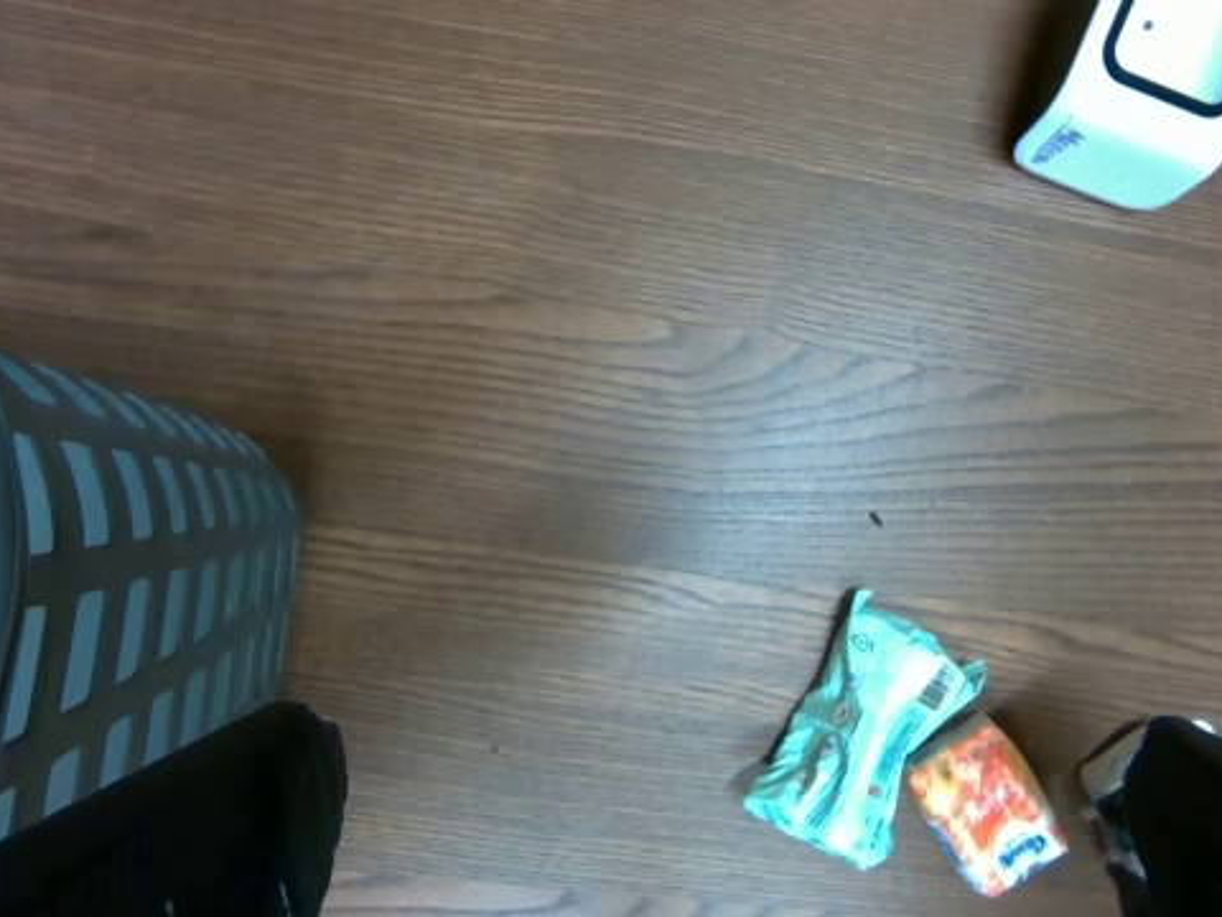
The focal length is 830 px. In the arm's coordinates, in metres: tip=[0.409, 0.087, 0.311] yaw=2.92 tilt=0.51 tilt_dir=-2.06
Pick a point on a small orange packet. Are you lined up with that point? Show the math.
Small orange packet: pixel (973, 788)
Spot straight below the gripper: (630, 548)
Error right in the picture ≈ 0.167 m
Error up in the picture ≈ -0.114 m
Picture right, in the arm's axes = (cos(yaw), sin(yaw)) = (cos(2.92), sin(2.92)) = (-0.976, 0.220)
Picture up, in the arm's axes = (-sin(yaw), cos(yaw)) = (-0.220, -0.976)
Move = error right × picture right + error up × picture up = 0.167 × (-0.976, 0.220) + (-0.114) × (-0.220, -0.976) = (-0.138, 0.148) m
New position = tip + move = (0.409, 0.087) + (-0.138, 0.148) = (0.271, 0.235) m
Length of the move = √((-0.138)² + 0.148²) = 0.202 m
Lined up (within 0.02 m)? 0.202 ≥ 0.02, so no
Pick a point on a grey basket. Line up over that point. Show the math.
Grey basket: pixel (131, 638)
Spot straight below the gripper: (630, 548)
Error right in the picture ≈ -0.133 m
Error up in the picture ≈ -0.010 m
Picture right, in the arm's axes = (cos(yaw), sin(yaw)) = (cos(2.92), sin(2.92)) = (-0.976, 0.220)
Picture up, in the arm's axes = (-sin(yaw), cos(yaw)) = (-0.220, -0.976)
Move = error right × picture right + error up × picture up = -0.133 × (-0.976, 0.220) + (-0.010) × (-0.220, -0.976) = (0.132, -0.020) m
New position = tip + move = (0.409, 0.087) + (0.132, -0.020) = (0.541, 0.067) m
Length of the move = √(0.132² + (-0.020)²) = 0.134 m
Already lined up (within 0.02 m)? 0.134 ≥ 0.02, so no
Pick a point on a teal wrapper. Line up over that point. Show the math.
Teal wrapper: pixel (894, 686)
Spot straight below the gripper: (630, 548)
Error right in the picture ≈ 0.126 m
Error up in the picture ≈ -0.064 m
Picture right, in the arm's axes = (cos(yaw), sin(yaw)) = (cos(2.92), sin(2.92)) = (-0.976, 0.220)
Picture up, in the arm's axes = (-sin(yaw), cos(yaw)) = (-0.220, -0.976)
Move = error right × picture right + error up × picture up = 0.126 × (-0.976, 0.220) + (-0.064) × (-0.220, -0.976) = (-0.109, 0.090) m
New position = tip + move = (0.409, 0.087) + (-0.109, 0.090) = (0.300, 0.177) m
Length of the move = √((-0.109)² + 0.090²) = 0.141 m
Already lined up (within 0.02 m)? 0.141 ≥ 0.02, so no
